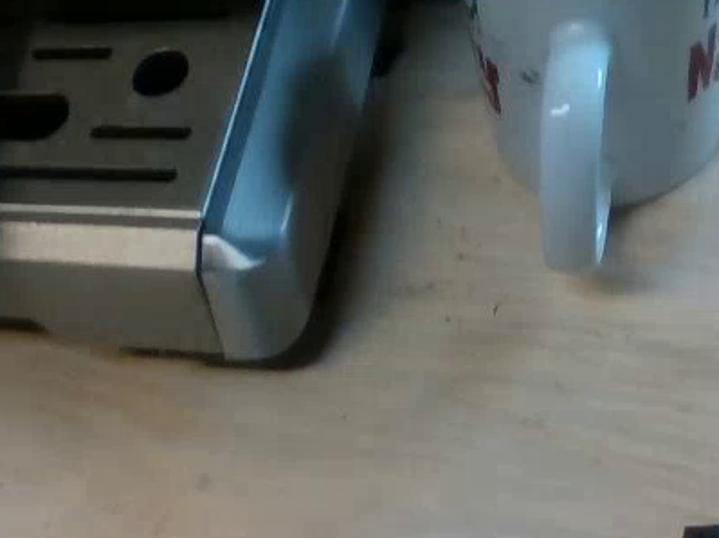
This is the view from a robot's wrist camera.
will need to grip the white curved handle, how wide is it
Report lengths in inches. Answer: approximately 0.6 inches
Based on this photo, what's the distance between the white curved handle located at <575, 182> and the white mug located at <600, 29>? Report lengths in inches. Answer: approximately 1.6 inches
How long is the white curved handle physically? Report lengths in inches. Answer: approximately 2.7 inches
